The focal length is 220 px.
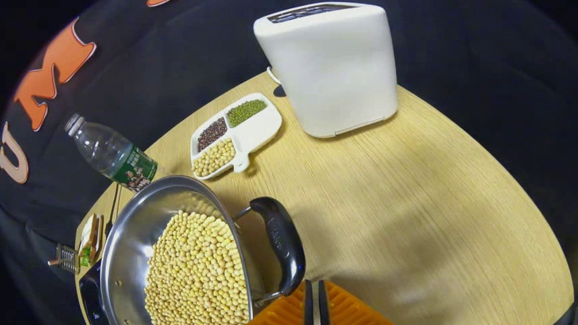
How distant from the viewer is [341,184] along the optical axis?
0.199 metres

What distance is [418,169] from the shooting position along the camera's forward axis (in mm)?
175

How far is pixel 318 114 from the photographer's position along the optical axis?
0.209m

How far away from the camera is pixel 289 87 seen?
0.194 meters

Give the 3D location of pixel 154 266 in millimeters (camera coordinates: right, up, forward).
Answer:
(-190, -149, 221)

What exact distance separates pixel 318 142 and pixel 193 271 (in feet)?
0.715

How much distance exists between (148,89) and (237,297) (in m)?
0.558

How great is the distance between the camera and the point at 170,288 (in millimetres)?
189

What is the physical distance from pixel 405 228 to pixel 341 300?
0.286 feet

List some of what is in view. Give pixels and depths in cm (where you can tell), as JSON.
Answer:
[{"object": "white toaster", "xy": [334, 68], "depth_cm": 16.7}, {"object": "divided bean dish", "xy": [237, 135], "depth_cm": 30.2}, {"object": "steel pot", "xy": [129, 267]}, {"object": "water bottle", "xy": [112, 156]}, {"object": "pale wooden table", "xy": [415, 214], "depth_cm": 15.1}]

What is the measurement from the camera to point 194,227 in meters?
0.228

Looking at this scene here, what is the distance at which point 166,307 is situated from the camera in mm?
172

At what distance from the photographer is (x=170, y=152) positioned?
41.5 centimetres

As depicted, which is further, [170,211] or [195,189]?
[170,211]

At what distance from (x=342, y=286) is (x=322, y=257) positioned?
0.033 metres

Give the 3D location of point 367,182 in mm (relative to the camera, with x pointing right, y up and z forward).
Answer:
(72, -20, 189)

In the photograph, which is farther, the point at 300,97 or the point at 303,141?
the point at 303,141

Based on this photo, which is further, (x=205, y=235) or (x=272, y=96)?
(x=272, y=96)
